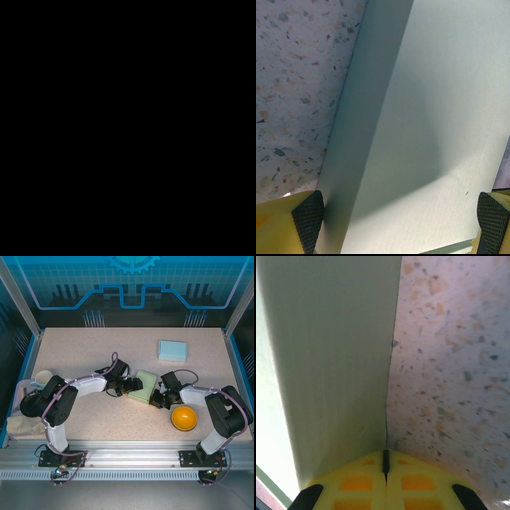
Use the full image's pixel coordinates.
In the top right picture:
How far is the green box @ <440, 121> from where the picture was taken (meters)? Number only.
0.10

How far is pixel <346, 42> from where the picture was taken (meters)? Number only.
0.10

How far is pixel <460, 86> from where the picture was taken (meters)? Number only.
0.10

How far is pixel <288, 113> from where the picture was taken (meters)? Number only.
0.10

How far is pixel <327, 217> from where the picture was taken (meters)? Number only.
0.09

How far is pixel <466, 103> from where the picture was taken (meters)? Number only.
0.11

